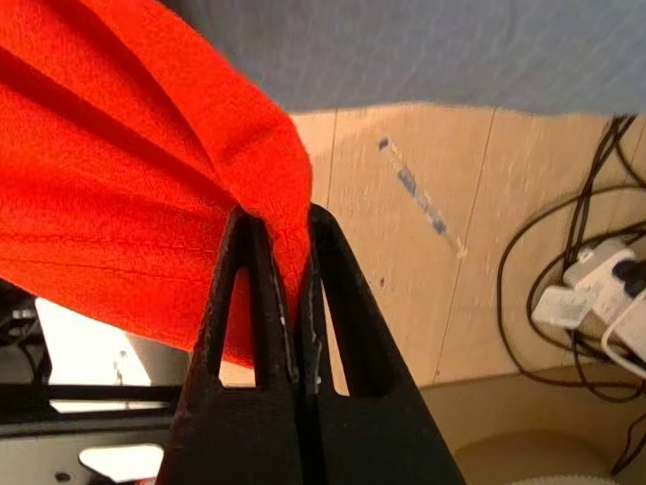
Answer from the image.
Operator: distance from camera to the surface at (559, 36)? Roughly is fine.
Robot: 0.17 meters.
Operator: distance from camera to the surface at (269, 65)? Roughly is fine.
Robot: 0.17 meters.
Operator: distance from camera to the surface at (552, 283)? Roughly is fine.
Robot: 0.80 meters.
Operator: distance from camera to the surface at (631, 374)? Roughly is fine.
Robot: 0.88 meters.
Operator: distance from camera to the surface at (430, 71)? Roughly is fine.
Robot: 0.18 meters.
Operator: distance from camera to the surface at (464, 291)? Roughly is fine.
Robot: 0.81 meters.
